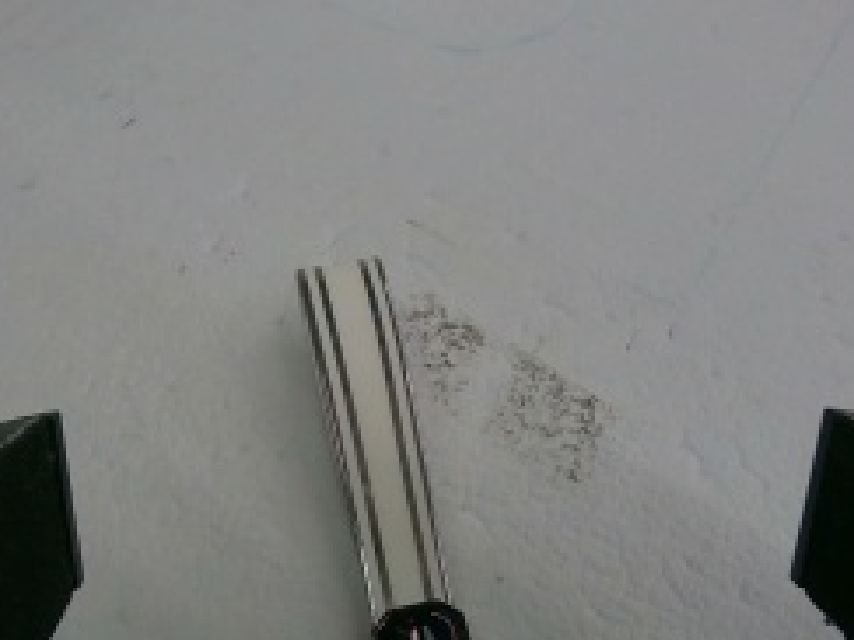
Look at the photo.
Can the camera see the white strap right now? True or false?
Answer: True.
